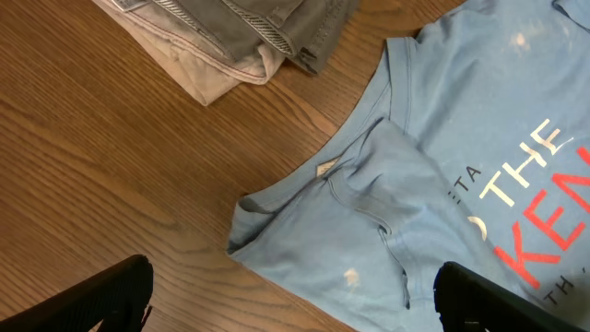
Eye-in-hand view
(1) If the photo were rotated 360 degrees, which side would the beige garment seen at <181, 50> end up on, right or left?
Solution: left
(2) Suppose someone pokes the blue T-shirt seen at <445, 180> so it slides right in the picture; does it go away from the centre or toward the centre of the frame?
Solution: away from the centre
